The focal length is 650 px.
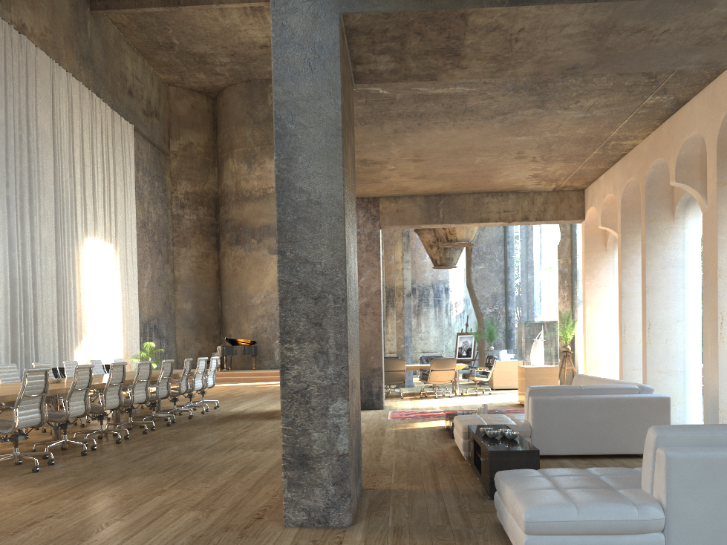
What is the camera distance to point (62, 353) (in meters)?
16.8

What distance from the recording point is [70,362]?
35.8ft

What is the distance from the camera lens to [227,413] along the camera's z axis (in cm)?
1150

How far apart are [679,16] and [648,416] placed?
358 centimetres

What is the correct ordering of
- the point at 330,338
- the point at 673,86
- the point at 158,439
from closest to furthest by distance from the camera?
the point at 330,338
the point at 673,86
the point at 158,439

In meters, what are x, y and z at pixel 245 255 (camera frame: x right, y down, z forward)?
(-4.64, -0.66, 26.03)

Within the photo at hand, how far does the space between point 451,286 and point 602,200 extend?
48.8 feet

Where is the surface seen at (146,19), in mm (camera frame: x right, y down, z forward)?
(-6802, -7839, 21865)

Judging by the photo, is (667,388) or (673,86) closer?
(673,86)

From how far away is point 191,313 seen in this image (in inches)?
1034

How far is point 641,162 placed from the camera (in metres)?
9.15

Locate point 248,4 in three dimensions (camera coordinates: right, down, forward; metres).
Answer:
(-3.35, -7.71, 20.35)

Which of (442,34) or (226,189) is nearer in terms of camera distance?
(442,34)

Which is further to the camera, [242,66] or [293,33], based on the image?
[242,66]

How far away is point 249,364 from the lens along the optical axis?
2554 centimetres

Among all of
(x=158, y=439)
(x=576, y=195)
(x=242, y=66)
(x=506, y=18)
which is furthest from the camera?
(x=242, y=66)

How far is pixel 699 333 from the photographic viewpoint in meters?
29.9

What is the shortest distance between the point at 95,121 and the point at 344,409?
18.3m

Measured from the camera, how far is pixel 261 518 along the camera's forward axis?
4.27 m

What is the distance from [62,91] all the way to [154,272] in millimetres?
7628

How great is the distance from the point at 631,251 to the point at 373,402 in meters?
5.00

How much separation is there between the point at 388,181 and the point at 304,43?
21.9ft

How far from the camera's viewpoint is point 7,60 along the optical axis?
1565 cm
